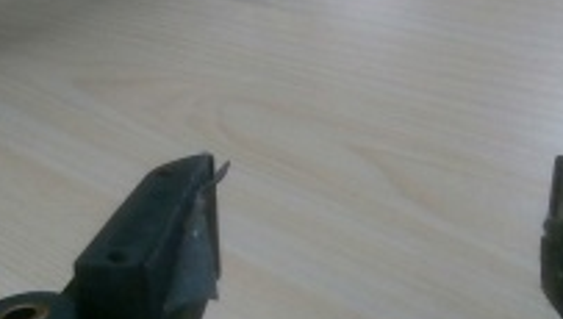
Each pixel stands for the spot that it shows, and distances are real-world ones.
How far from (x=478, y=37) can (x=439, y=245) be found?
0.148 metres

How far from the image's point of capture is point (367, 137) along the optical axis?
0.252 m

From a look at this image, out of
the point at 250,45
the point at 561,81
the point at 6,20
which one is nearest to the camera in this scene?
the point at 561,81

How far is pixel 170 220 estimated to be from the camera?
0.254 feet

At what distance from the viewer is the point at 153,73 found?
317 millimetres

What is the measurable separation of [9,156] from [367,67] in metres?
0.169

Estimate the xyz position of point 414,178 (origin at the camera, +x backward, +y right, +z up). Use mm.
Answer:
(-228, 51, -7)

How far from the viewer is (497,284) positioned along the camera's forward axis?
0.185 m

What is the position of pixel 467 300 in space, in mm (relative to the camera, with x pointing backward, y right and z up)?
(-182, 57, -43)

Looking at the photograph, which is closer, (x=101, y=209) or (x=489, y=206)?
(x=489, y=206)

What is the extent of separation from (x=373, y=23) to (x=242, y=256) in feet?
0.578

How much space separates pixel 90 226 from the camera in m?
0.232

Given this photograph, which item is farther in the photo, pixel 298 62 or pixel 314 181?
pixel 298 62

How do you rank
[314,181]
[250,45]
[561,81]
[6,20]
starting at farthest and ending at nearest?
1. [6,20]
2. [250,45]
3. [561,81]
4. [314,181]

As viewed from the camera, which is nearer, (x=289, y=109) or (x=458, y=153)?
(x=458, y=153)

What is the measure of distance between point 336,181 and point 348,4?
0.521 feet

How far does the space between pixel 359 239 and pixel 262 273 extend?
0.035 metres

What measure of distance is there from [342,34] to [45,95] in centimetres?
15.6

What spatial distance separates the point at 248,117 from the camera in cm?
27.4

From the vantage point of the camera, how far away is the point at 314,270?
20.0 centimetres

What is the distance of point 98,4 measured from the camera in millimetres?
396

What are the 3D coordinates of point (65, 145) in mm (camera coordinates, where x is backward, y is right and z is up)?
(-276, -96, 6)

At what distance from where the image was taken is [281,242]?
0.695 ft
